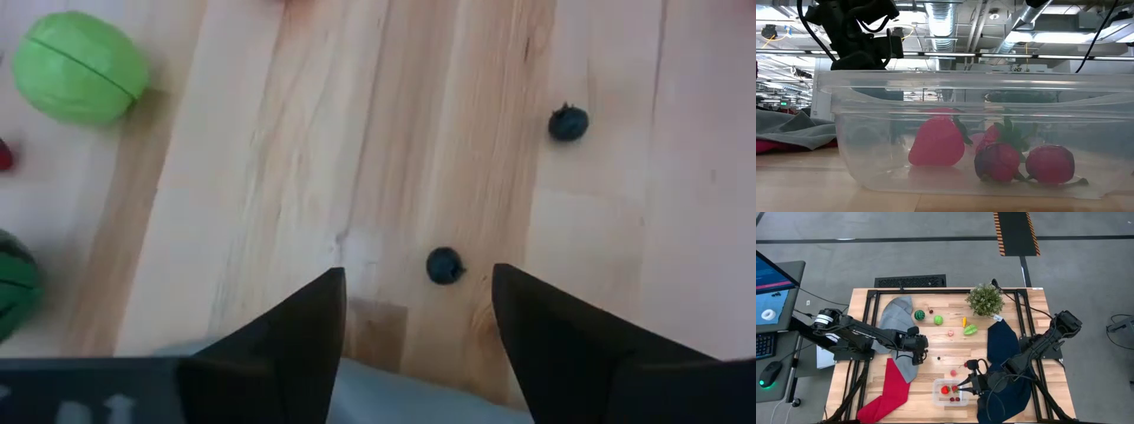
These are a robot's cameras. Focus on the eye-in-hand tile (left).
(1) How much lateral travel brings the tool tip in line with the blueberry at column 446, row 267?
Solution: right 0.016 metres
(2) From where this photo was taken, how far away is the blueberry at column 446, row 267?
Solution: 0.155 metres
